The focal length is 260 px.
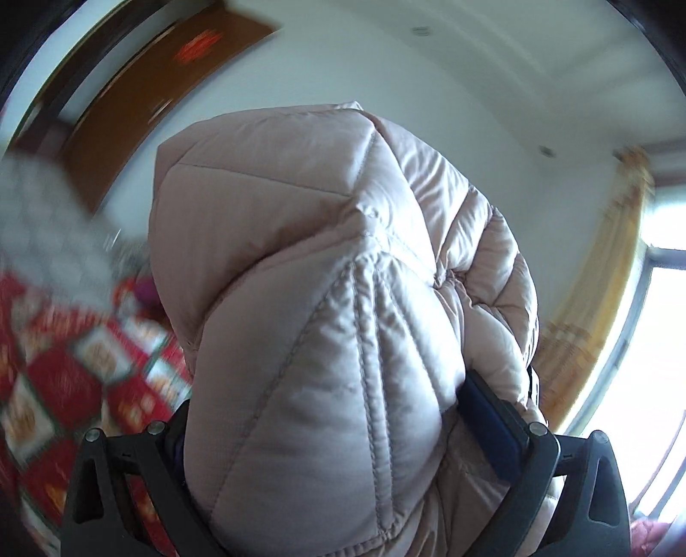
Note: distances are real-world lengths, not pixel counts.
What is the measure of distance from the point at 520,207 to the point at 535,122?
30.49 inches

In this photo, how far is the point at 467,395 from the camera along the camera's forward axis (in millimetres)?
94

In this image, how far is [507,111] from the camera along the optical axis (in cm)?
145.6

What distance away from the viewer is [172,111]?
1.19 metres

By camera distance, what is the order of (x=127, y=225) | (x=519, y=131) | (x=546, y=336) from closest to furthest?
(x=546, y=336)
(x=127, y=225)
(x=519, y=131)

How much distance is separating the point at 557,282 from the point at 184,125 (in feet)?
10.04

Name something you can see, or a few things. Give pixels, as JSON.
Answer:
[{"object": "pale pink quilted puffer jacket", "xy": [326, 326]}]

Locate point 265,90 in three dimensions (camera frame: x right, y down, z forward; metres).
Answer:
(-0.513, -1.317, 1.277)

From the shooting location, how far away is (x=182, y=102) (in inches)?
47.04

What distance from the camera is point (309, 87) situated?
51.59 inches

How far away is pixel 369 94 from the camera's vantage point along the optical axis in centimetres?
136.4

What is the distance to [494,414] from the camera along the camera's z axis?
0.252ft

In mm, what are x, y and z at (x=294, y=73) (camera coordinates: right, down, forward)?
(-334, -1467, 1280)

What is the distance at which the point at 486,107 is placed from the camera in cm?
149.7

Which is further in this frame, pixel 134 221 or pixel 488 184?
pixel 488 184

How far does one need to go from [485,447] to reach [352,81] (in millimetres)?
1936

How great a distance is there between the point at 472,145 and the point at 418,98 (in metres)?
0.51
